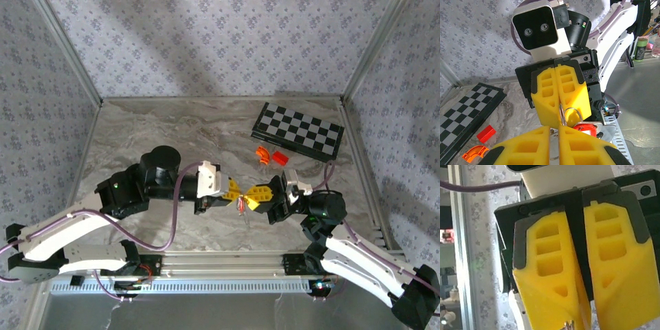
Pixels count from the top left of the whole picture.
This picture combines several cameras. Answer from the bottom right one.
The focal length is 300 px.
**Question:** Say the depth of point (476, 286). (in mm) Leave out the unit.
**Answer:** 810

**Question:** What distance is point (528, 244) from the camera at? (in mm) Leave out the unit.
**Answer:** 139

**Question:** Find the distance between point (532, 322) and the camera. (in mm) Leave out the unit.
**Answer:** 124

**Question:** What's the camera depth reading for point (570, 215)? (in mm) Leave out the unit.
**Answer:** 169

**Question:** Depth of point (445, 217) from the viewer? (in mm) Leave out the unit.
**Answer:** 928

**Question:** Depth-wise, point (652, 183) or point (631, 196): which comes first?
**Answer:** point (631, 196)

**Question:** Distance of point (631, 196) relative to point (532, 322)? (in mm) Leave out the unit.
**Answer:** 76

